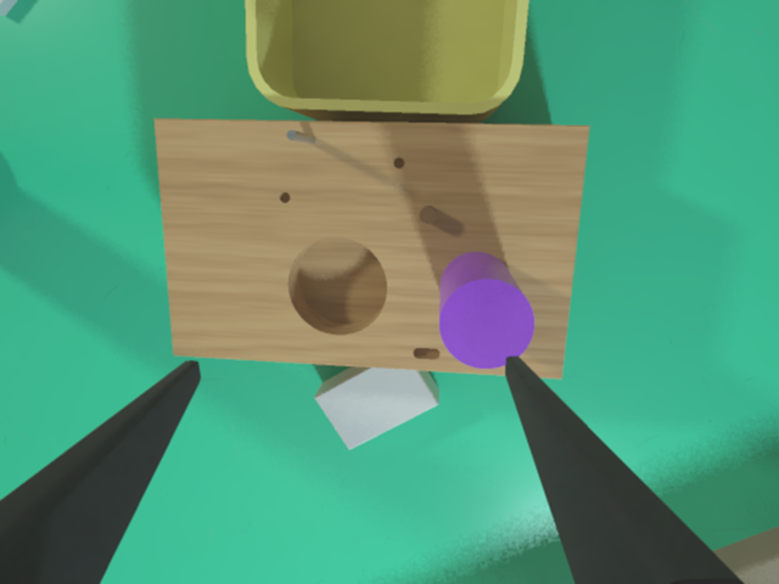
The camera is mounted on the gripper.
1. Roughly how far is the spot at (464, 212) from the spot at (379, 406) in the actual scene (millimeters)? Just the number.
142
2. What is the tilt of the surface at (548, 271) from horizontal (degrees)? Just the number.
0
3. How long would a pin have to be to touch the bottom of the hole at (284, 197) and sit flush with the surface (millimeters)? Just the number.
4
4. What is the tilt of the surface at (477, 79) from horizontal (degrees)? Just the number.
0
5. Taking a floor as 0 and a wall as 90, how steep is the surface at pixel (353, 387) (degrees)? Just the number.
0
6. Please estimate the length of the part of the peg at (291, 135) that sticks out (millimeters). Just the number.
32
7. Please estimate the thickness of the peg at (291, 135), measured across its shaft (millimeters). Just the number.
4
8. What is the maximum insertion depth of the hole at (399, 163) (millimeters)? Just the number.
4
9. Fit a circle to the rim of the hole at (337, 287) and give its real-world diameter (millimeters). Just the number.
50
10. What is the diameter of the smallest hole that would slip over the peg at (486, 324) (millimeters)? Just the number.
34
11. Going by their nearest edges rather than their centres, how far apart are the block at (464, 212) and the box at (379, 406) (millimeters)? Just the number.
7
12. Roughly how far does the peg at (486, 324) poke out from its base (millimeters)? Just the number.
62
